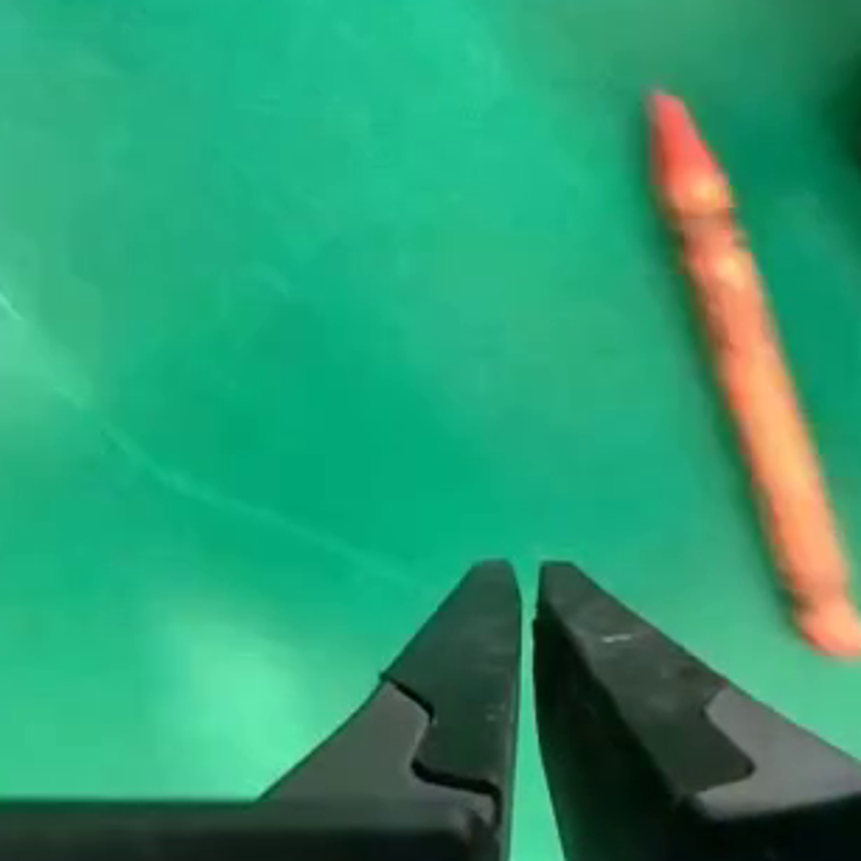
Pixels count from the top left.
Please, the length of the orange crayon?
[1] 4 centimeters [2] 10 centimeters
[2] 10 centimeters
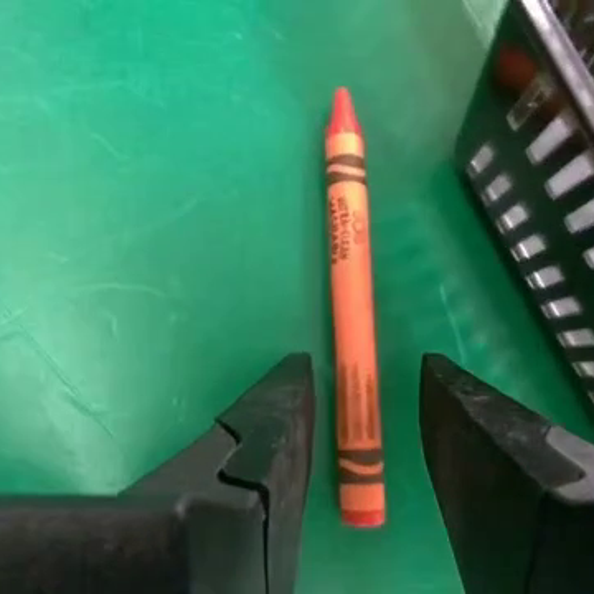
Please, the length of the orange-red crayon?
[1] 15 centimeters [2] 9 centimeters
[2] 9 centimeters
